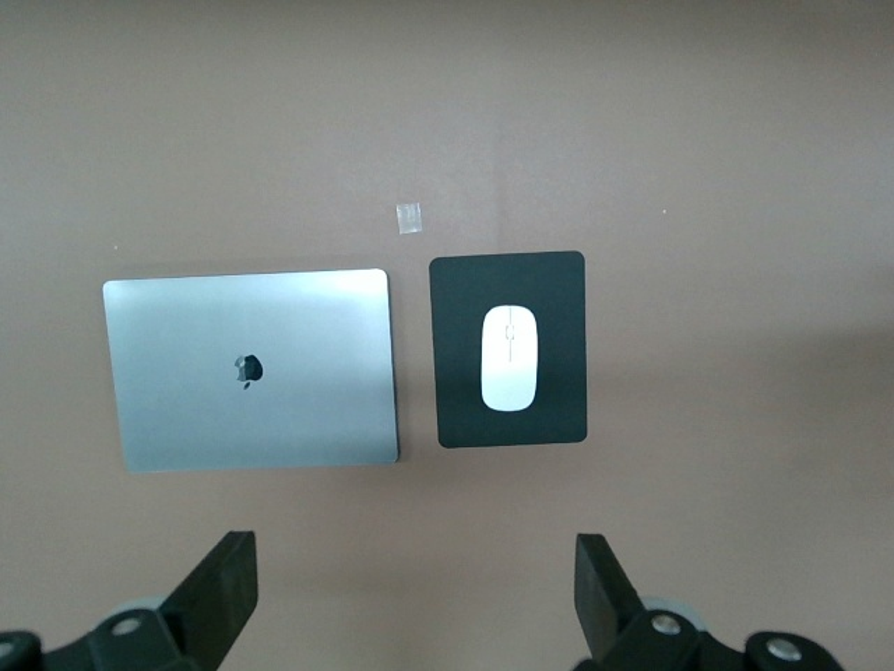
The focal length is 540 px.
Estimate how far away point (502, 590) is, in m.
0.62
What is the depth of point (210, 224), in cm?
56.8
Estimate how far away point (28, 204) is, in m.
0.57
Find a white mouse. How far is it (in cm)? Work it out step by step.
Location: (510, 325)
Endpoints: (509, 305), (509, 411)
Span in the image = 411 - 305 = 106 px
Actual span: about 11.5 cm
Distance from the camera = focal length * actual span / span in the image = 540 * 11.5 / 106 = 58.6 cm
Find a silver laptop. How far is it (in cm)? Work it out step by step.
Location: (243, 371)
Endpoints: (113, 378), (392, 365)
Span in the image = sqrt((392 - 113)^2 + (378 - 365)^2) = 279 px
Actual span: about 30.6 cm
Distance from the camera = focal length * actual span / span in the image = 540 * 30.6 / 279 = 59.2 cm
